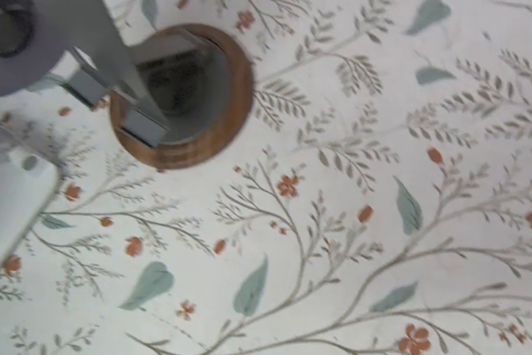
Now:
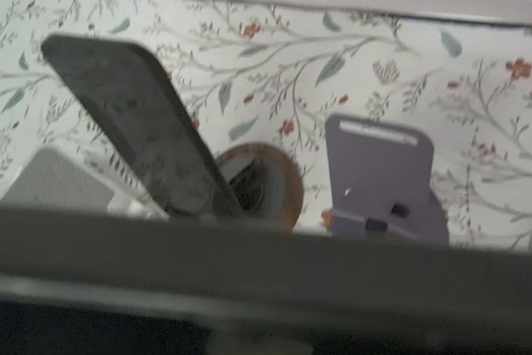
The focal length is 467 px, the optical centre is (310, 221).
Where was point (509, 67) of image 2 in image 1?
out of view
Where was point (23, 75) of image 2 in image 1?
out of view
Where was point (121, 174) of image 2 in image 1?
out of view
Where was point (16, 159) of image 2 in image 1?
out of view
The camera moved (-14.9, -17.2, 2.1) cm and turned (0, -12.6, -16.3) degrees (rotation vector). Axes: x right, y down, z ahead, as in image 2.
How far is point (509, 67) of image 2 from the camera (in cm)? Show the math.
Same point in image 1: out of view, so can't triangulate
Depth ~ 36.0 cm
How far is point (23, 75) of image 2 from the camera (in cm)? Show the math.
Same point in image 1: out of view, so can't triangulate
Depth ~ 50.2 cm
